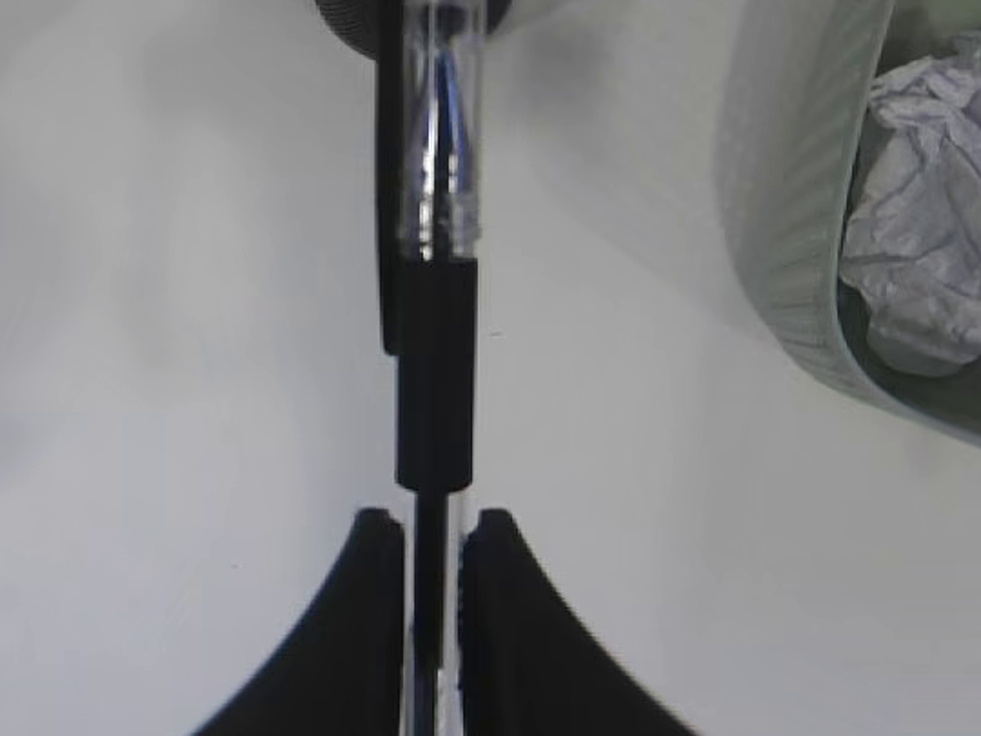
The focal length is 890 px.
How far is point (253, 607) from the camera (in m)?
0.333
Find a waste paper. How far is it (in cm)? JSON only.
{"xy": [943, 202], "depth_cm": 28.1}
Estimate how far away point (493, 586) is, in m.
0.094
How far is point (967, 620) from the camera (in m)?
0.322
